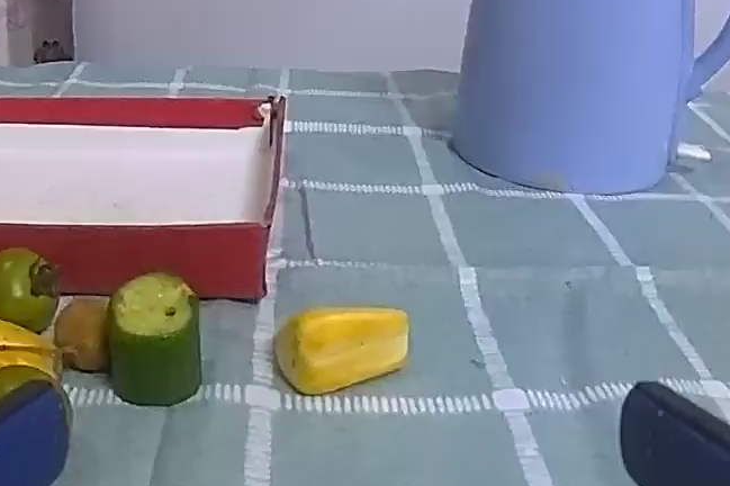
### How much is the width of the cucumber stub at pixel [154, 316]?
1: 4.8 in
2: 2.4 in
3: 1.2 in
3

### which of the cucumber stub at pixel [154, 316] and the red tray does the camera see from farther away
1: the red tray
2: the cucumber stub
1

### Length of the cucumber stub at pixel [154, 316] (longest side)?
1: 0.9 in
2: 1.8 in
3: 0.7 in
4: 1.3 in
2

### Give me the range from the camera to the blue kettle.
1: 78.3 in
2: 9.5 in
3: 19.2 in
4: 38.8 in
3

